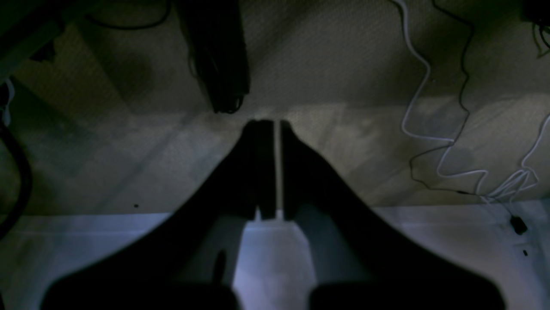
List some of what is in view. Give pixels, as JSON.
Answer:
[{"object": "white cable", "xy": [423, 85]}]

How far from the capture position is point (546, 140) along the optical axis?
0.711 meters
